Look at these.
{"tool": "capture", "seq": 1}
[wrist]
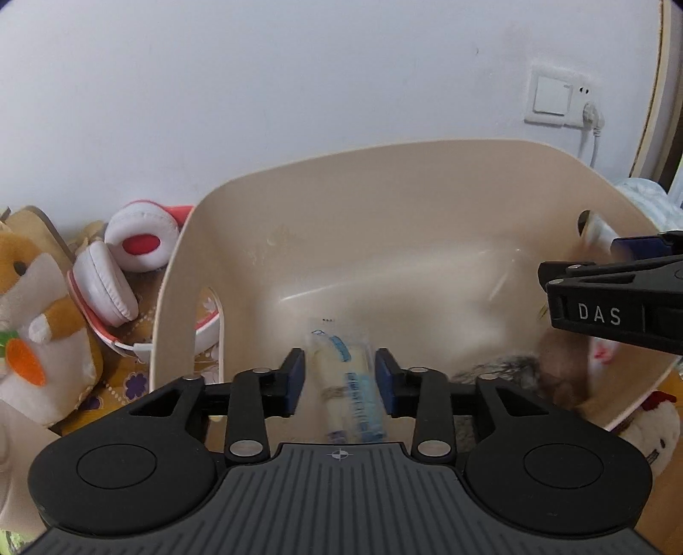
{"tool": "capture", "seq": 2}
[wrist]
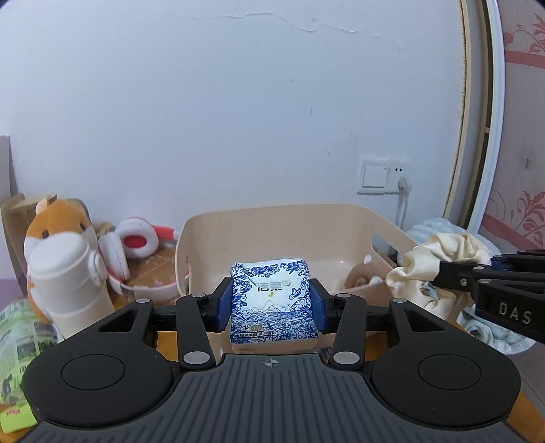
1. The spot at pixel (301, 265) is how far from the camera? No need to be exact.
around 6 inches
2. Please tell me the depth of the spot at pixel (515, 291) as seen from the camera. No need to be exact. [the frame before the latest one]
around 10 inches
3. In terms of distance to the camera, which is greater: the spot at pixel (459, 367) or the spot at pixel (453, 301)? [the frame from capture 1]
the spot at pixel (453, 301)
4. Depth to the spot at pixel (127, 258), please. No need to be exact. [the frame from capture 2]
around 17 inches
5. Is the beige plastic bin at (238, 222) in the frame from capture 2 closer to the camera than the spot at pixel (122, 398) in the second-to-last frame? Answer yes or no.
no
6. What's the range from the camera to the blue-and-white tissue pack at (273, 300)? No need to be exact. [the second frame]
around 5 inches
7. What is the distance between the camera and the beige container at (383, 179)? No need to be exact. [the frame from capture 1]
around 9 inches
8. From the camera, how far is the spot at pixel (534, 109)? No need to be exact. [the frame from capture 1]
around 12 inches
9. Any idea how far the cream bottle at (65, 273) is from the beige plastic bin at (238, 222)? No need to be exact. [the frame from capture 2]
around 11 inches
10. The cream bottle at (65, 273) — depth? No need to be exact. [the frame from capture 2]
around 5 inches
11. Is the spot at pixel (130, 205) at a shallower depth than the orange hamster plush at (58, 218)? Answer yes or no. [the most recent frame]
no
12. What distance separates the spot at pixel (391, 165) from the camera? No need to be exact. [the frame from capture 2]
around 22 inches
